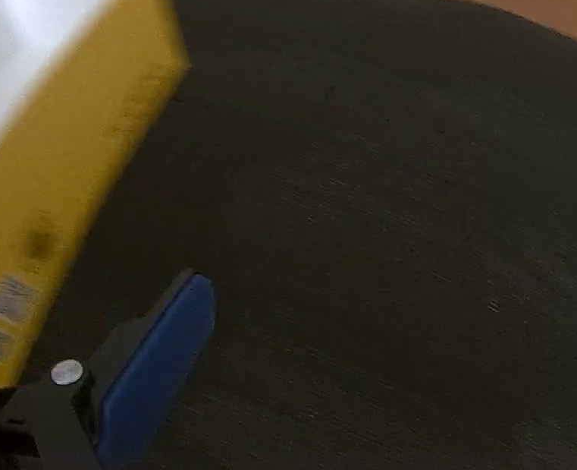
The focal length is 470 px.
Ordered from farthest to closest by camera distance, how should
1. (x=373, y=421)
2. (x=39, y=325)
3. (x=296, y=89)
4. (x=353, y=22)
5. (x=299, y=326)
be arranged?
(x=353, y=22)
(x=296, y=89)
(x=39, y=325)
(x=299, y=326)
(x=373, y=421)

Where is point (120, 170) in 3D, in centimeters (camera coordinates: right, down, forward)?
(-13.0, -4.3, 34.0)

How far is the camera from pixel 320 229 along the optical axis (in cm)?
29.4

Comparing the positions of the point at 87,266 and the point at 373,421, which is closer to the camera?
the point at 373,421

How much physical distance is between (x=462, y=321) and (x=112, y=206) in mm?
248

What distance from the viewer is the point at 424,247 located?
0.277 meters

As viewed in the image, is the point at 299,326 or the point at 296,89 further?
the point at 296,89

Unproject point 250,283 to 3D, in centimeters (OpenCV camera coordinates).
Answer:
(-2.4, 3.0, 28.3)

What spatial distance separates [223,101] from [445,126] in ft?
0.575

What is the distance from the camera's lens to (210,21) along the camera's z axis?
1.365ft

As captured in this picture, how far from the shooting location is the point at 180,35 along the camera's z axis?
1.354 feet

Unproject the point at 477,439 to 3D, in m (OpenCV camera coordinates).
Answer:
(0.092, 0.114, 0.218)

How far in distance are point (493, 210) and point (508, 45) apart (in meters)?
0.177

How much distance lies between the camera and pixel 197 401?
25.3 cm

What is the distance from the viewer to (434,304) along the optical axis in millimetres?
258

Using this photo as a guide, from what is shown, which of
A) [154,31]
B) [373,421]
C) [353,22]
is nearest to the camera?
[373,421]

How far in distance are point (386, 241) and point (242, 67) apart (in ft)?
0.651

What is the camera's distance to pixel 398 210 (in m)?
0.291

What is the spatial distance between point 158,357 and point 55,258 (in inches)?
9.13

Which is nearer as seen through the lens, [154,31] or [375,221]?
[375,221]

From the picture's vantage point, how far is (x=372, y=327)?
0.259m

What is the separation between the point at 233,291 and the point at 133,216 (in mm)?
95

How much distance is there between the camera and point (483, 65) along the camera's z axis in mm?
341
